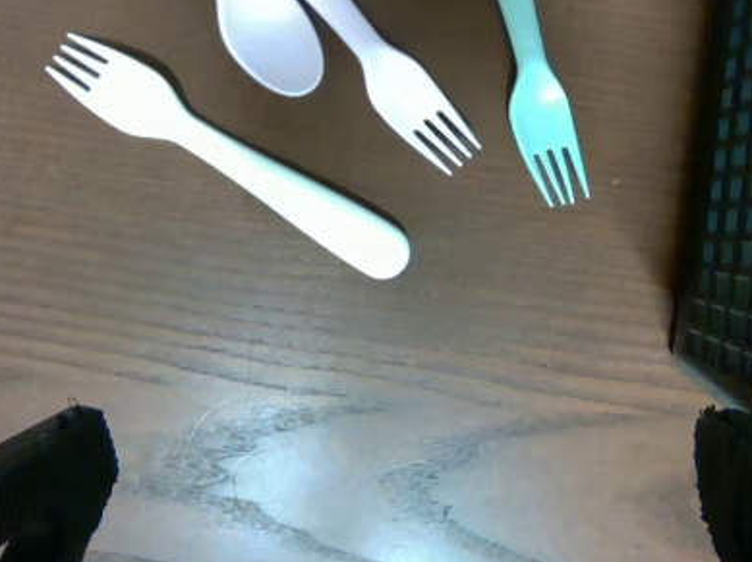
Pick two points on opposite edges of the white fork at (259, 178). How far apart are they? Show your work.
Physical size ≈ 15.8 cm
Edge pixels: (61, 51), (401, 270)
Size in the image = √((401 − 61)² + (270 − 51)²) = 404 px
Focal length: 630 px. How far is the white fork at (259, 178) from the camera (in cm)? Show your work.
Distance from the camera = focal length × physical size ÷ size in the image = 630 × 15.8 ÷ 404 = 24.6 cm
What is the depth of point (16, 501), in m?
0.073
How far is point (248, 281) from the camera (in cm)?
25.1
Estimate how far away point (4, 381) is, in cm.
24.3
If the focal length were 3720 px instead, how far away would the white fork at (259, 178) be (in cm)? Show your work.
Distance from the camera = focal length × physical size ÷ size in the image = 3720 × 15.8 ÷ 404 = 145.5 cm
